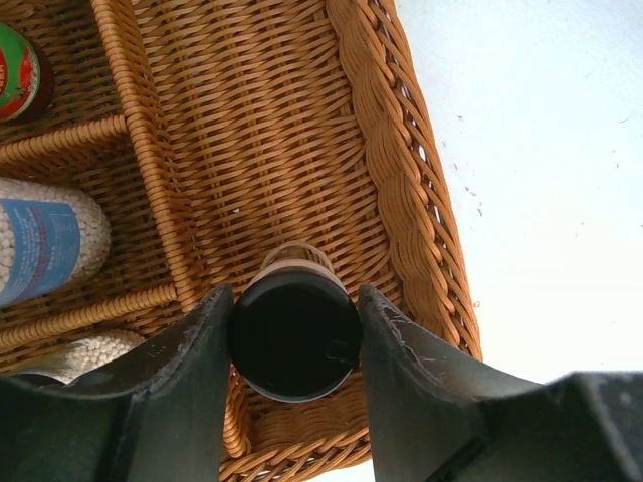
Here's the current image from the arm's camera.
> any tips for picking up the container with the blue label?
grip its sides gently, keep it steady
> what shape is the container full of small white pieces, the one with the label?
It's roughly cylindrical.
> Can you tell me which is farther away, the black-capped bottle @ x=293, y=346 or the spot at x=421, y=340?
black-capped bottle @ x=293, y=346
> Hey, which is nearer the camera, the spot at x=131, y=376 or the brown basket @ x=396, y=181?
spot at x=131, y=376
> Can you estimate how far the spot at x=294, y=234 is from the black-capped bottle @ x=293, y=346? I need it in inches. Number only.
5.1
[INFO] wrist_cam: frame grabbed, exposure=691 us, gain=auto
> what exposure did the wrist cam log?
691 us
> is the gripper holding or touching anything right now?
Yes, it has a container with a round black top between its fingers.
